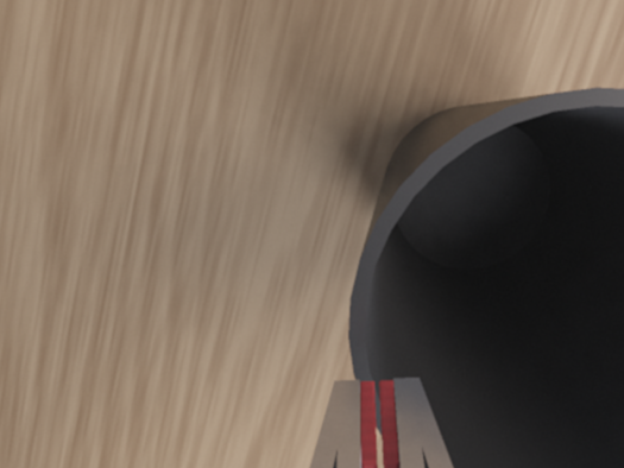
Quick one: depth of the point at (379,459)?
[A] 25.0 cm
[B] 13.4 cm
A
Find the depth of the cup near (578,298).
[A] 41.3 cm
[B] 27.2 cm
[C] 62.5 cm
[D] 18.0 cm
D
what depth is the point at (283,311) at
[A] 46.5 cm
[B] 5.9 cm
[C] 23.4 cm
[D] 11.8 cm
C
